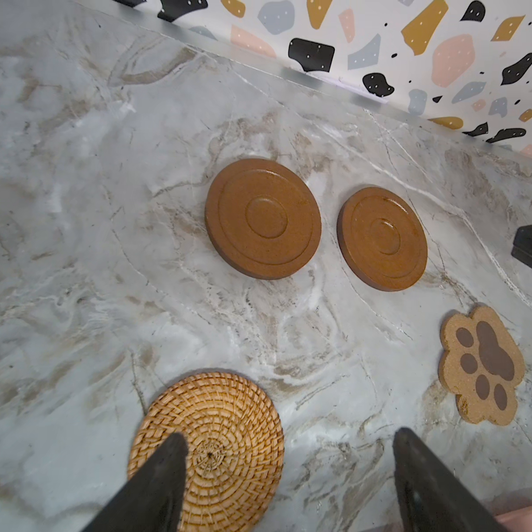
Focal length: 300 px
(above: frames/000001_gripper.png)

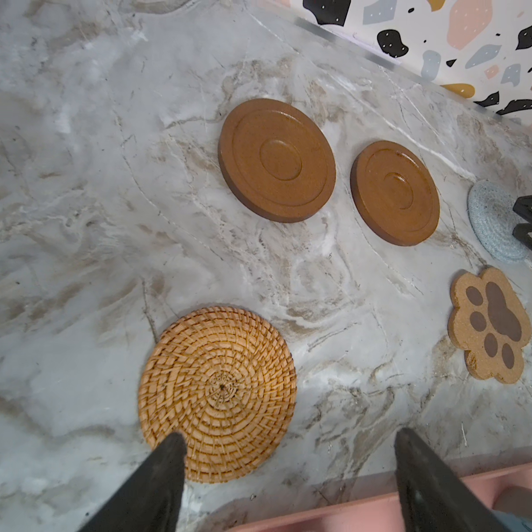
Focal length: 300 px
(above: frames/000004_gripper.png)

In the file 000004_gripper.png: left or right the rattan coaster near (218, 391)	Left
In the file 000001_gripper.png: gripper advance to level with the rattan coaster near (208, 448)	74 mm
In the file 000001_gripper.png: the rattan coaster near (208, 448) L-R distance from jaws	Left by 57 mm
